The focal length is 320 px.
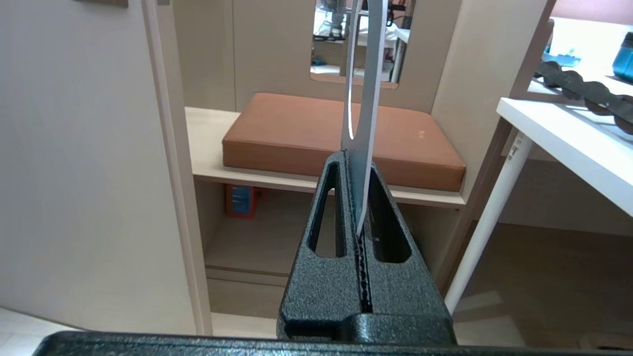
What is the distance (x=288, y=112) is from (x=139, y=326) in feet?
2.504

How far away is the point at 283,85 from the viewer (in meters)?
1.241

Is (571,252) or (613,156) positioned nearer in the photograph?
(613,156)

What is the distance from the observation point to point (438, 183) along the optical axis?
925mm

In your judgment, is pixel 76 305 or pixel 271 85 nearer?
pixel 76 305

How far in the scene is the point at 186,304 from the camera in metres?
0.751

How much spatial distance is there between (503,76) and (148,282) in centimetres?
96.9

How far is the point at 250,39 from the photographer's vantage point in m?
1.161

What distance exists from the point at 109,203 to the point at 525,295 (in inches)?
53.77

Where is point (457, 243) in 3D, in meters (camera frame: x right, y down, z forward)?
(0.421, 0.189, 0.960)

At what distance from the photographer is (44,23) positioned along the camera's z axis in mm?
470

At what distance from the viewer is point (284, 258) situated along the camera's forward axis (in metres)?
1.148

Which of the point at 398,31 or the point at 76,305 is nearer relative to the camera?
the point at 76,305

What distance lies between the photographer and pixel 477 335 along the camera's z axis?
1.024 meters

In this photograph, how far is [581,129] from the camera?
23.19 inches

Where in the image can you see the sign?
(363, 113)

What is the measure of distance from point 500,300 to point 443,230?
0.400m

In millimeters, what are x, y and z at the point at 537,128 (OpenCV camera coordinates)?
(421, -99, 605)
